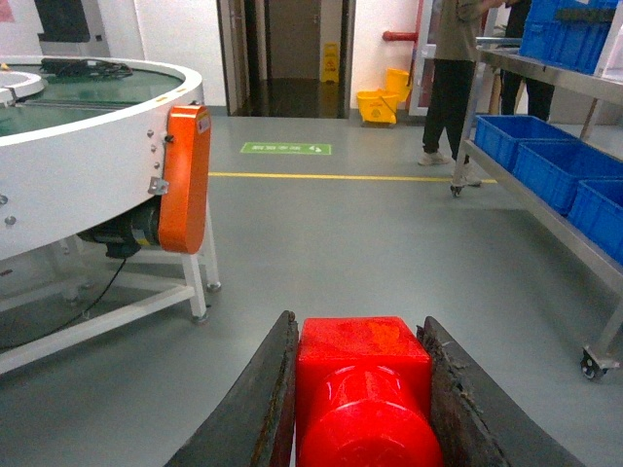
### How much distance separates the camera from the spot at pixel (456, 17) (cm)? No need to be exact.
I'd say 243 cm.

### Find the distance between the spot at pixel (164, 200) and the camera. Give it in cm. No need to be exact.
Looks like 114 cm.

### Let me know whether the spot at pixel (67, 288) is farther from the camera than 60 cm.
yes

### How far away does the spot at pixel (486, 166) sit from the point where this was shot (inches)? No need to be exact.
Around 83 in.

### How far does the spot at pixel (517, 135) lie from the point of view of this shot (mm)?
2290 mm from the camera.

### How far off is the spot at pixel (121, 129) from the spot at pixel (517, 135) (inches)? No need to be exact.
About 85 in apart.

